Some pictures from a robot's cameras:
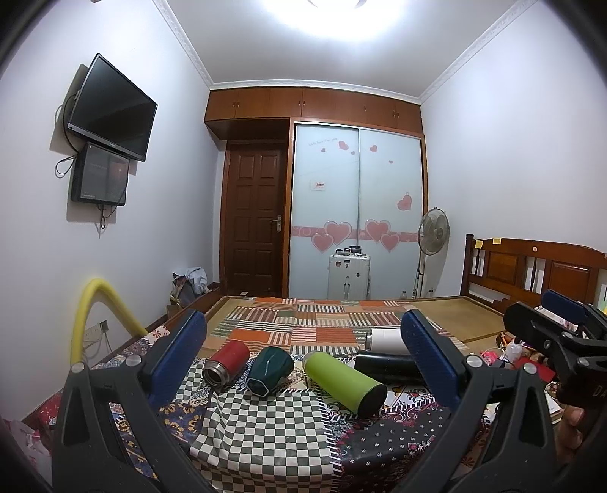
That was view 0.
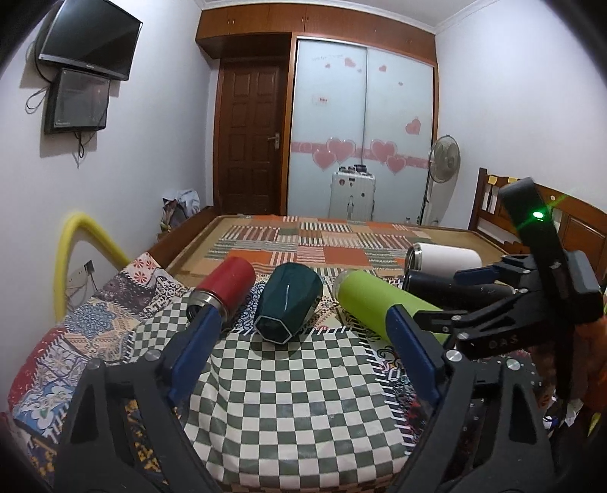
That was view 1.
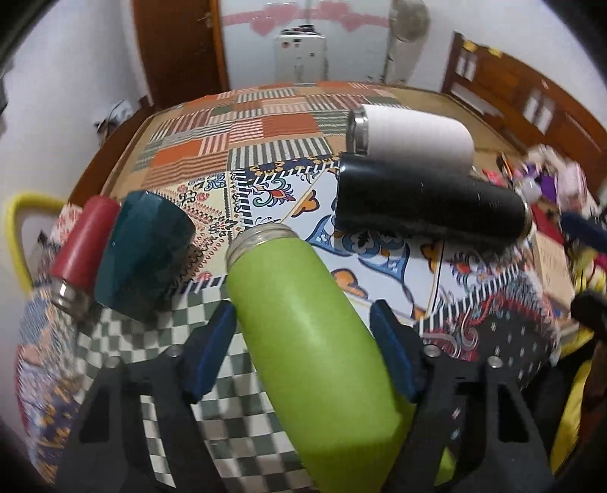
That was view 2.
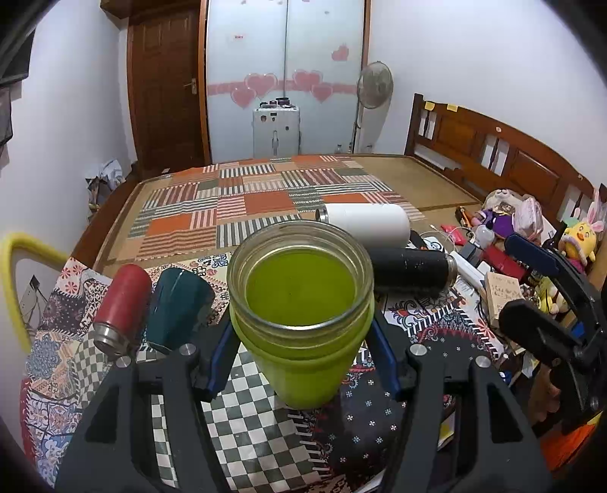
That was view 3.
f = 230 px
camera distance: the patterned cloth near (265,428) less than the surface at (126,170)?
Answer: Yes.
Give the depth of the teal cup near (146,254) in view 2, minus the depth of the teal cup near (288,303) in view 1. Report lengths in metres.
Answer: -0.11 metres.
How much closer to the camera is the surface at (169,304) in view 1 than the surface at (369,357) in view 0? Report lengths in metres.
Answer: 0.06 metres.
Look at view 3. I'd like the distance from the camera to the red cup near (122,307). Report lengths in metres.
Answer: 0.21 metres.
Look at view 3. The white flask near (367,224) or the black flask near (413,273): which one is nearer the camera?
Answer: The black flask.
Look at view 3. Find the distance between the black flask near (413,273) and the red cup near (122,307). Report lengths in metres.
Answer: 0.36 metres.
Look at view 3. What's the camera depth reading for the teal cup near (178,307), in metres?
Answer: 0.21 metres.
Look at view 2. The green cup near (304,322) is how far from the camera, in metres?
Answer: 0.09 metres.
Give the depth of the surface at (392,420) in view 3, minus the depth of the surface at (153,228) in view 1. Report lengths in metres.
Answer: -1.40 metres.
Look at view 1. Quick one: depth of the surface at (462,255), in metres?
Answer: 0.33 metres.
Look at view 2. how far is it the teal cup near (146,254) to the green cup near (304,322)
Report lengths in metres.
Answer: 0.12 metres.
